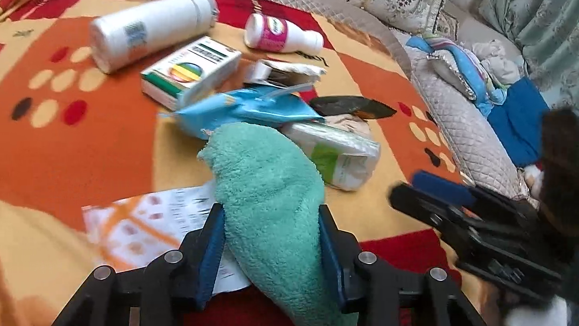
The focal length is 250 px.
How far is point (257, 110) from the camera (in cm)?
17.7
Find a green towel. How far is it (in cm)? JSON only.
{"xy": [269, 190], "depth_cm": 11.2}
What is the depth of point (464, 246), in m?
0.091
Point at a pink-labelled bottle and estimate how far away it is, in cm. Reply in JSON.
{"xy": [265, 32], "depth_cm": 29.3}
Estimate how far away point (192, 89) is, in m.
0.210
